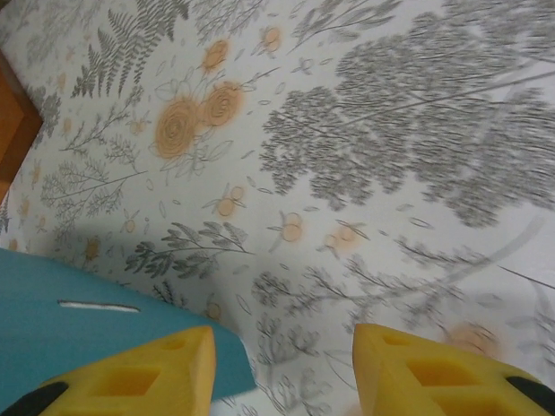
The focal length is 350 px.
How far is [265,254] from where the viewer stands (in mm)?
188

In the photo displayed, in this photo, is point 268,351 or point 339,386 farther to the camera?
point 268,351

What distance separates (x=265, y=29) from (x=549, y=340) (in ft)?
0.689

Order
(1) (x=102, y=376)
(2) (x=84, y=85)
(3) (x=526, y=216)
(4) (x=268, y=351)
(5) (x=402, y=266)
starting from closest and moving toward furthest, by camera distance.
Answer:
(1) (x=102, y=376) → (3) (x=526, y=216) → (5) (x=402, y=266) → (4) (x=268, y=351) → (2) (x=84, y=85)

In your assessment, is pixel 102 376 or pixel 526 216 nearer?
pixel 102 376

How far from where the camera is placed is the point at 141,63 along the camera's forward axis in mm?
282

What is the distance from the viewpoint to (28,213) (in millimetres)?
343

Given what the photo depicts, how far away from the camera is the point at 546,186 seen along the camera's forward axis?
128mm

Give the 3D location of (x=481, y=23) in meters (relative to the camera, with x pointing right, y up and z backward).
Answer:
(0.088, 0.080, -0.149)

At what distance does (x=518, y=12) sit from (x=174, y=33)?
22.2 cm

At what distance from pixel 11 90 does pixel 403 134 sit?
1.365 ft

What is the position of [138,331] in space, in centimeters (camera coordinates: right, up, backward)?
(-5.7, -5.1, -14.4)

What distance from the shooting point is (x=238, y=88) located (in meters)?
0.219

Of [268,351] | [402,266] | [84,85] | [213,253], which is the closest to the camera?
[402,266]

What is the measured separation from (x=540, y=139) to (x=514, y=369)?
103 millimetres

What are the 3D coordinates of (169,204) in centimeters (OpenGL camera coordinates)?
(-7.2, 0.2, -23.5)

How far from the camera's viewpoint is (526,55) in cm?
13.8

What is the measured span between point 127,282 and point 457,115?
226 millimetres

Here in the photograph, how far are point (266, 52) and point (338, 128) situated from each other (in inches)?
2.93

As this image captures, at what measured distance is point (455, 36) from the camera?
6.06 inches

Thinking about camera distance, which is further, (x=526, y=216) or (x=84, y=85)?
(x=84, y=85)

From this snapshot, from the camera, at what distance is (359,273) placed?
0.160 meters

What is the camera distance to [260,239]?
0.192 m
